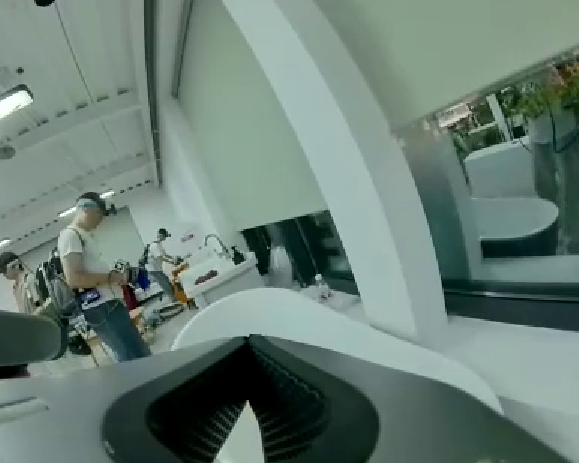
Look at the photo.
> What's farther from the viewpoint: the spot at column 290, row 270 or the spot at column 185, row 156?
spot at column 185, row 156
> What's farther from the viewpoint: the spot at column 221, row 146 or the spot at column 366, row 221?
spot at column 221, row 146
> What's farther from the viewpoint: the spot at column 330, row 71 or the spot at column 186, row 339?
spot at column 186, row 339
> what depth is the spot at column 99, row 92 at
Report lengths in meters. Leave out the unit.
1.69
